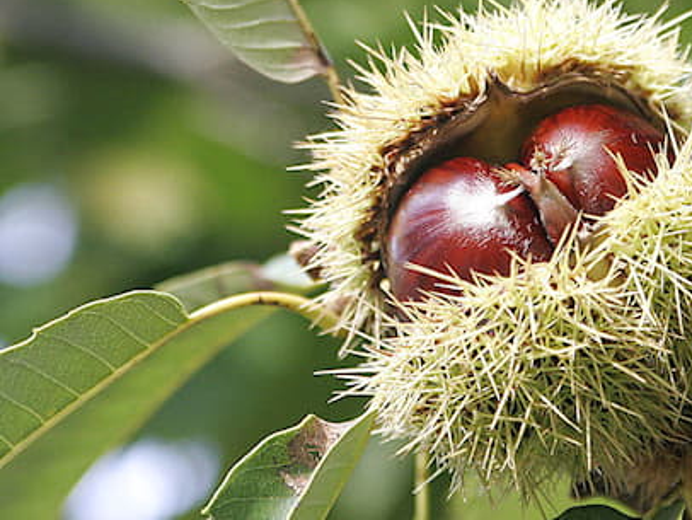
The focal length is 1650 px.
> How far does the leaf stem @ column 271, row 300 lie from the point of view of this shot in mm?
258 mm
> How far is the brown chestnut nut @ column 461, row 227 away from the point at column 585, row 307 in mm?
25 mm
> camera to the green spiky husk @ column 593, row 299 distance pls
I need it in mm.
216 mm
> Checking: how far is the brown chestnut nut @ column 461, row 227 from my camera right now in mm?
230 mm
> What's the straight distance from the leaf stem @ column 271, row 300 over to the green spiky husk @ column 593, row 299 in mm?
65 mm
> Report the depth value at the point at column 561, row 309. I need it in mm.
215 mm
